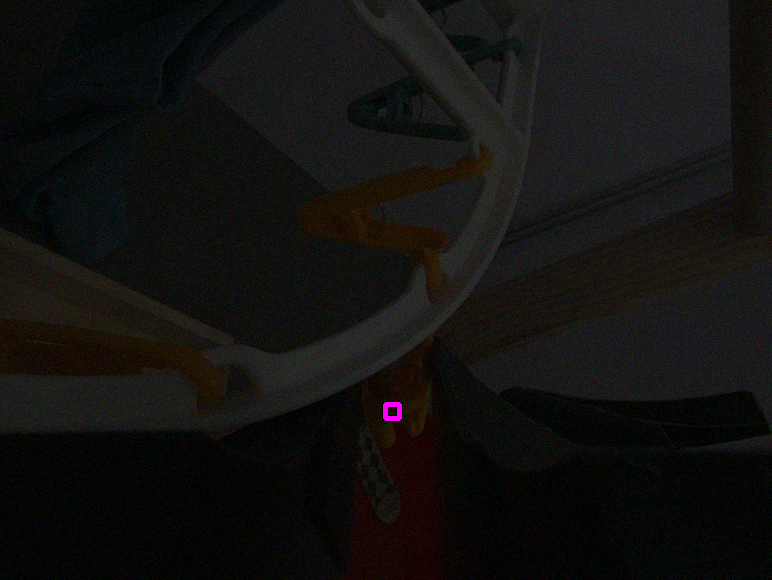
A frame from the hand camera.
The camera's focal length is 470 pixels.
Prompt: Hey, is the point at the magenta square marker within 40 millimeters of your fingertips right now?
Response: Yes

